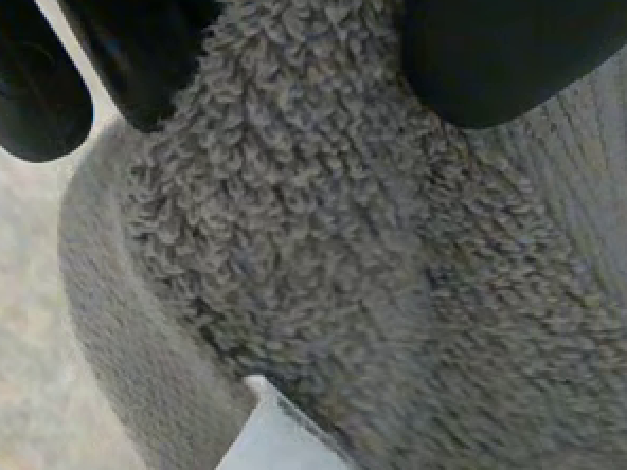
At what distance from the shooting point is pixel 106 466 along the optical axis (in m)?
0.665

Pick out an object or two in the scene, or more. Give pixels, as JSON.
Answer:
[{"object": "fluffy towel", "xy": [475, 329]}]

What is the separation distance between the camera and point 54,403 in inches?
25.37

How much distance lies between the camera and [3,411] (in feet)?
2.065

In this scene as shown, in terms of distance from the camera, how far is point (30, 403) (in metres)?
0.637

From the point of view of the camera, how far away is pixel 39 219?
63.1 cm
